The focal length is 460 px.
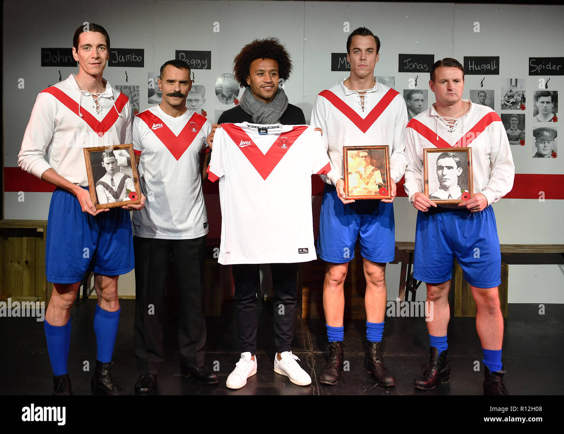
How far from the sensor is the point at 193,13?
4.47 meters

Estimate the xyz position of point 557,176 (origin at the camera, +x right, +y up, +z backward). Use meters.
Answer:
(2.79, 0.41, -4.64)

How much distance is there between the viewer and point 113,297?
2824 mm

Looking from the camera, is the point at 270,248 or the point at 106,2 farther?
the point at 106,2

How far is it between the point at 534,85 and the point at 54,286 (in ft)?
15.2

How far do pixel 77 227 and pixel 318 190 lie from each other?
260cm

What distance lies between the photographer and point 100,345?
282cm

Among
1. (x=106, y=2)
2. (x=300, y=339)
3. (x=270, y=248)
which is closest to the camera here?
(x=270, y=248)

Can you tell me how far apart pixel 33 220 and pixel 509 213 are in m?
4.87

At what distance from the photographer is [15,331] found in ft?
12.8

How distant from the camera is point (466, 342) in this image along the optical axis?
3748mm

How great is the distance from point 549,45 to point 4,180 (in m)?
5.65

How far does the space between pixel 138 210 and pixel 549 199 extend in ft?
13.4

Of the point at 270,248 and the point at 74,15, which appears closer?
the point at 270,248

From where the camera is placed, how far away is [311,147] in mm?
2873

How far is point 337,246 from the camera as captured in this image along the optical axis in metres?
3.01

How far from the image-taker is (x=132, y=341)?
146 inches

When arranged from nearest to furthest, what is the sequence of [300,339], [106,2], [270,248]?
1. [270,248]
2. [300,339]
3. [106,2]

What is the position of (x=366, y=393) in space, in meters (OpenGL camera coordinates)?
(0.53, -1.11, -2.88)

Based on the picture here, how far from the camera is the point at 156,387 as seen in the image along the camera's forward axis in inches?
115

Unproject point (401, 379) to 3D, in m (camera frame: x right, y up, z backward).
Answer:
(0.80, -1.10, -3.09)

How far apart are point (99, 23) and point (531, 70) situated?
4304 millimetres

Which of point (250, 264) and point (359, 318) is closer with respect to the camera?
point (250, 264)
